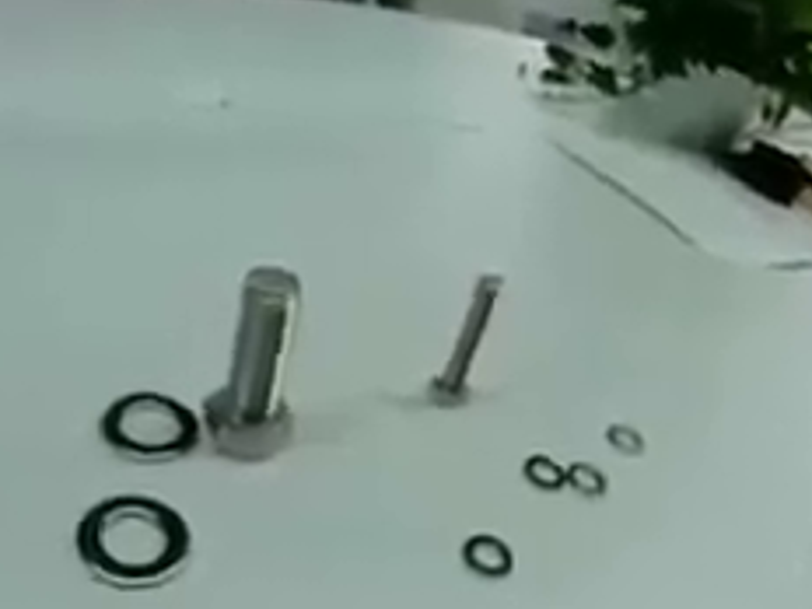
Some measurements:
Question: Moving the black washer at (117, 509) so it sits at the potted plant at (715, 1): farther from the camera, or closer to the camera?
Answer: Farther.

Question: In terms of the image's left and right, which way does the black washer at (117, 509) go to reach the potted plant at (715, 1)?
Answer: Right.

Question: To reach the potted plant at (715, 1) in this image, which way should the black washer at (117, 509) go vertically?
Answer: Up.

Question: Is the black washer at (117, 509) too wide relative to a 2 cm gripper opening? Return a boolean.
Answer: True

